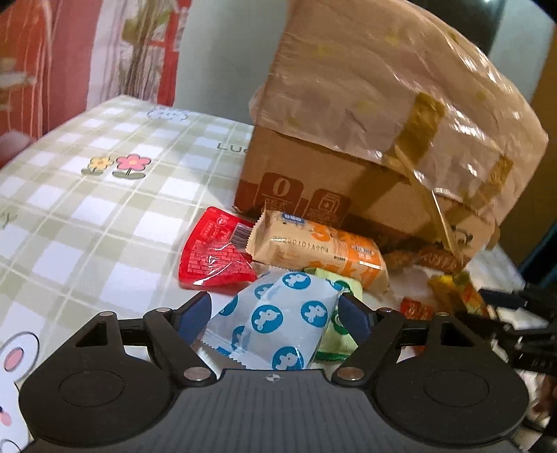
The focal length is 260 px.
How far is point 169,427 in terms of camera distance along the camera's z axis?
0.040 meters

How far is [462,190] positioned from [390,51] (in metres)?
0.145

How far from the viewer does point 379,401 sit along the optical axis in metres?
0.048

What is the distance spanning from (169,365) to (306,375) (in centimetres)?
3.8

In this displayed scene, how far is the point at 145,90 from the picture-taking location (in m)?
0.545

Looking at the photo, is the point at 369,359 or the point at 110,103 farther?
the point at 110,103

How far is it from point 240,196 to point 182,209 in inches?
2.15

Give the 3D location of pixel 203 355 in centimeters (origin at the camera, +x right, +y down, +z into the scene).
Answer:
(-4.0, 6.8, 13.1)

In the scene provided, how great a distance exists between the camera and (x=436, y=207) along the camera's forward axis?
164 millimetres

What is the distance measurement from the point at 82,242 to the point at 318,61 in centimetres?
21.9

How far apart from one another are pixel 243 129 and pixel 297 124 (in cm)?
26.5

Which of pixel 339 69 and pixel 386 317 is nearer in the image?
pixel 386 317

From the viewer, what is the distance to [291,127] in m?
0.180

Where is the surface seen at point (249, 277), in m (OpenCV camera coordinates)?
(-0.017, 0.030, 0.177)

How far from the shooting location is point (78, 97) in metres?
0.329

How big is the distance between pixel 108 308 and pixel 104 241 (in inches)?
2.36

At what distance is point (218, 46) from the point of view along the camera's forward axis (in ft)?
3.047

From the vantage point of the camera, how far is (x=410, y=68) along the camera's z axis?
139 millimetres

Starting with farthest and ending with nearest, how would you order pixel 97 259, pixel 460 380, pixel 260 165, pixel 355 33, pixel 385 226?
pixel 385 226 → pixel 260 165 → pixel 97 259 → pixel 355 33 → pixel 460 380

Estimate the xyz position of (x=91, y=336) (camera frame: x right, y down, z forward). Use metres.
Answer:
(-0.068, 0.038, 0.074)

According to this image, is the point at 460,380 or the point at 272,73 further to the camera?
the point at 272,73

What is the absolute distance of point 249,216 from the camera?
24.0cm

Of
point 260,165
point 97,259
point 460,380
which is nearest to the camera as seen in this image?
point 460,380
